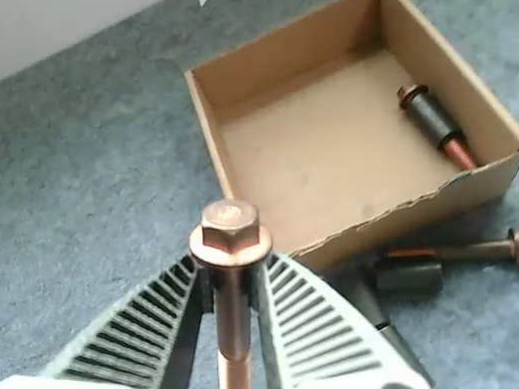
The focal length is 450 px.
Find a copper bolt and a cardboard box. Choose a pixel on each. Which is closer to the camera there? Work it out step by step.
Copper bolt: at (221, 231), depth ≈ 11.2 cm
Cardboard box: at (313, 142), depth ≈ 31.7 cm
Comparison: 11.2 < 31.7
Answer: copper bolt
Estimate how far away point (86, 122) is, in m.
0.399
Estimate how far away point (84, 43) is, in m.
0.452
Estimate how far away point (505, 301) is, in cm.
23.9
